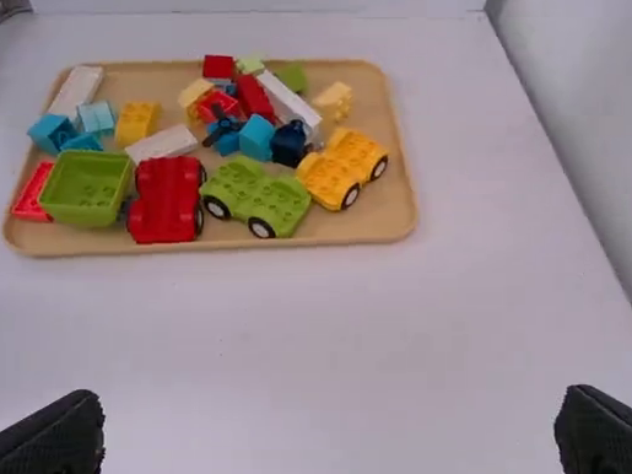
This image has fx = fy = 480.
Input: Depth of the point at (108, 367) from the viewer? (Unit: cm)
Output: Approximately 37.6 cm.
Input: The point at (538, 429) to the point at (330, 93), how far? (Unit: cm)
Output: Approximately 37.8 cm.
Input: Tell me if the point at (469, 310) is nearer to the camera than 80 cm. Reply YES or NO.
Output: YES.
